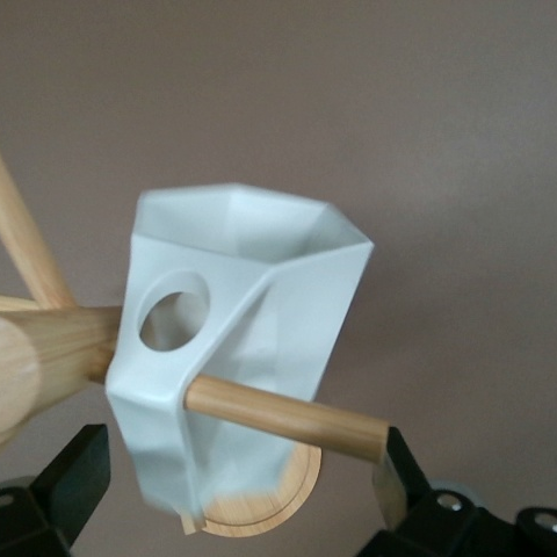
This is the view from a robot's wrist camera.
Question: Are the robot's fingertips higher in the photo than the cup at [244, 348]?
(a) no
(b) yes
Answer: (a) no

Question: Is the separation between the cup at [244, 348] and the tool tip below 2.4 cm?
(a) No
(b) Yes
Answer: (a) No

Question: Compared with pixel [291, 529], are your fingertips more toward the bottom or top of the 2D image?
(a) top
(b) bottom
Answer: (a) top

